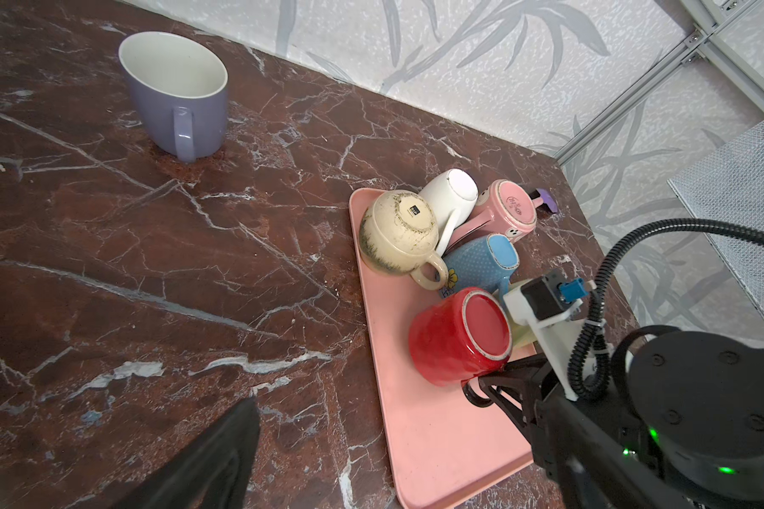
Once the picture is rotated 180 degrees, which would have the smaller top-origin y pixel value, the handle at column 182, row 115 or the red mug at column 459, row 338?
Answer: the red mug
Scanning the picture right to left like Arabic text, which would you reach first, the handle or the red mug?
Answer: the red mug
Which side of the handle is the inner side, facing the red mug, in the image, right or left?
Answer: right
